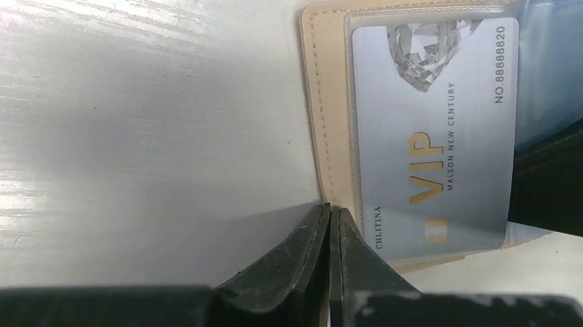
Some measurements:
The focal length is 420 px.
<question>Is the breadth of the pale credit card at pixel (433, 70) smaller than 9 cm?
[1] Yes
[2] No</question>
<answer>[1]</answer>
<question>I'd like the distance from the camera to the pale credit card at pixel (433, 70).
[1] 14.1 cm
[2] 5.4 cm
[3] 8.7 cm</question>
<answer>[1]</answer>
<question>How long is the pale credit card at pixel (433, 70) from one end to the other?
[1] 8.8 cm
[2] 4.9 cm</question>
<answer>[1]</answer>
